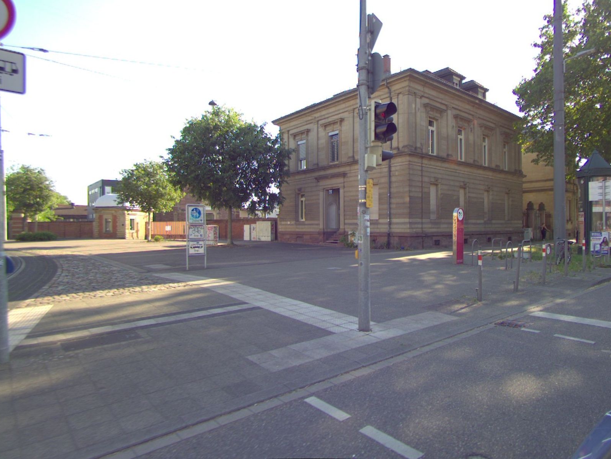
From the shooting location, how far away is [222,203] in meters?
25.3

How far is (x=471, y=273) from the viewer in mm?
11430

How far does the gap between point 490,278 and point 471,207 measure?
17.0 m

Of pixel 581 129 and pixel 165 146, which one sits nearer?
pixel 165 146

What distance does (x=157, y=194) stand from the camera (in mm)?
32037

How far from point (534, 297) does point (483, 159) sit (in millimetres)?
21378

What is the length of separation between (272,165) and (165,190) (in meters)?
13.0

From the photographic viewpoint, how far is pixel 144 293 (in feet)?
26.3

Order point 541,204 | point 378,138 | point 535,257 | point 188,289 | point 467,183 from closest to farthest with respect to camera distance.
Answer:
point 378,138 → point 188,289 → point 535,257 → point 467,183 → point 541,204

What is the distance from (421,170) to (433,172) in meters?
1.27

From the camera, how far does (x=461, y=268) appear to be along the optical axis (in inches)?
486

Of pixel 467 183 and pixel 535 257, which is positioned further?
pixel 467 183

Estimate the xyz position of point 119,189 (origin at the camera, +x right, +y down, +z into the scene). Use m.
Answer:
(-16.12, -3.34, 33.21)

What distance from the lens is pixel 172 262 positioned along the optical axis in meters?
16.1

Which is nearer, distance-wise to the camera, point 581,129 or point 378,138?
point 378,138

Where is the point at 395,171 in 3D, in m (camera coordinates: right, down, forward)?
(5.27, -3.29, 22.04)

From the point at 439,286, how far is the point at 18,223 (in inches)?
2023

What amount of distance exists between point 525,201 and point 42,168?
4906 centimetres

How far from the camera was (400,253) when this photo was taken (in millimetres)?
18107

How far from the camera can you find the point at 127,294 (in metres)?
7.95

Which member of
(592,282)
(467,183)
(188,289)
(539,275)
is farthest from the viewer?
(467,183)

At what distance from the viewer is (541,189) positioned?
36.8m

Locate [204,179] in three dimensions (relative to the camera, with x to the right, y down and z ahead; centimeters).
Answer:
(-606, -291, 2286)
